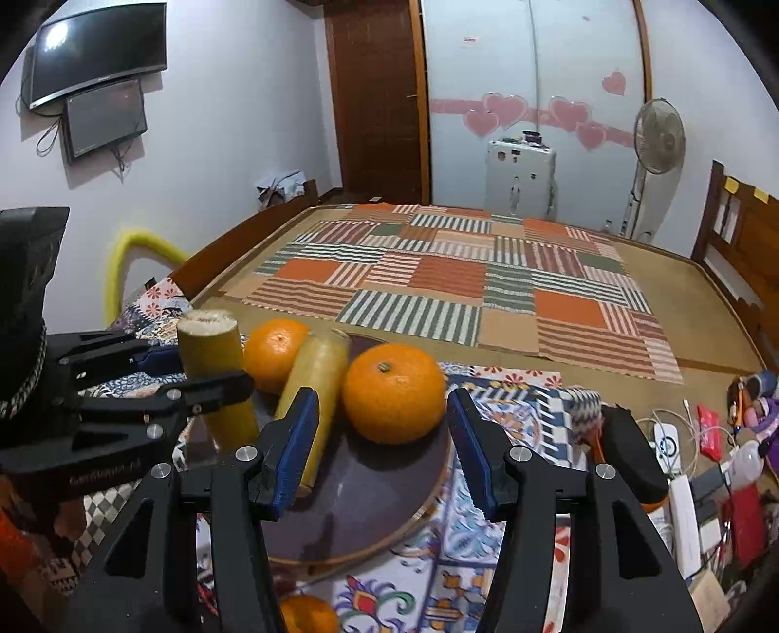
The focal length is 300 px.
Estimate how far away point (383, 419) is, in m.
0.16
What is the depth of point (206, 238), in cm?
141.3
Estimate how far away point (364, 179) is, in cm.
257.5
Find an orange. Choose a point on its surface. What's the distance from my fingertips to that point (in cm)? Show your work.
Where the fingertips would meet: at (382, 406), depth ≈ 12.9 cm
Orange: at (393, 385), depth ≈ 16.8 cm
Forward = object depth - fingertip depth = 16.8 - 12.9 = 3.9 cm
Right of the fingertips ≈ 0.6 cm
Down from the fingertips ≈ -0.1 cm
Total distance = sqrt(forward^2 + right^2 + down^2) = sqrt(3.9^2 + 0.6^2 + (-0.1)^2) = 3.9 cm
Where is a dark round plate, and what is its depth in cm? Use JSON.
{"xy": [371, 491], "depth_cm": 16.7}
